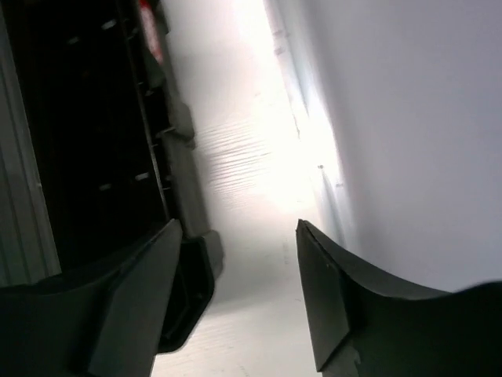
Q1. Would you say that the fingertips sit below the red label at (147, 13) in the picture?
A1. yes

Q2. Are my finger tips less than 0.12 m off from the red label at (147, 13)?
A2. no

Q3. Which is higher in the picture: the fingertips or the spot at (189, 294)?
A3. the fingertips

